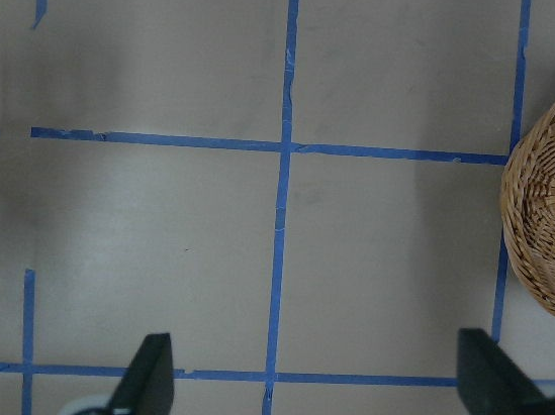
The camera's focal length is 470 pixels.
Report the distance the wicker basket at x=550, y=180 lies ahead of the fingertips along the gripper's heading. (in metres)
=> roughly 0.321 metres
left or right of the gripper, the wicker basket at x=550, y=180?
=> right
